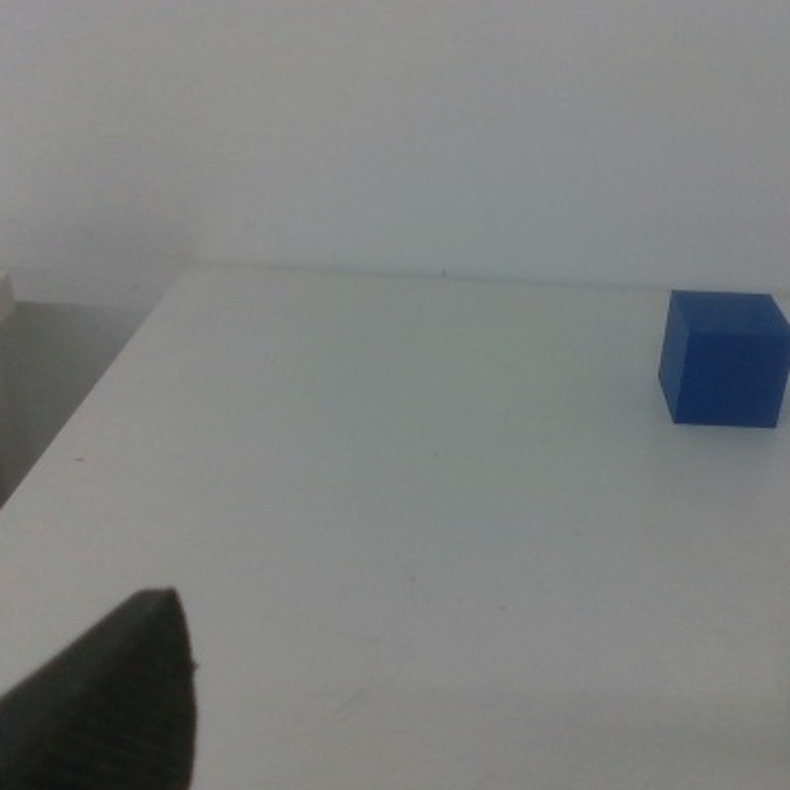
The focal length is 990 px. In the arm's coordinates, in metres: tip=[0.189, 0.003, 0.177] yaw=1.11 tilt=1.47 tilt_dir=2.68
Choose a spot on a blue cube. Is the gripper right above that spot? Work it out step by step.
Blue cube: at (727, 343)
Spot straight below the gripper: below the image
Offset right in the image ≈ 0.120 m
Offset up in the image ≈ 0.329 m
Image right, in the arm's axes = (cos(yaw), sin(yaw)) = (cos(1.11), sin(1.11)) = (0.445, 0.896)
Image up, in the arm's axes = (-sin(yaw), cos(yaw)) = (-0.896, 0.445)
Move = offset right * image right + offset up * image up = 0.120 * (0.445, 0.896) + 0.329 * (-0.896, 0.445) = (-0.241, 0.254) m
Goal = tip + move = (0.189, 0.003) + (-0.241, 0.254) = (-0.052, 0.257) m
Distance to move = sqrt((-0.241)^2 + 0.254^2) = 0.350 m
Lined up (within 0.02 m)? 0.350 >= 0.02, so no
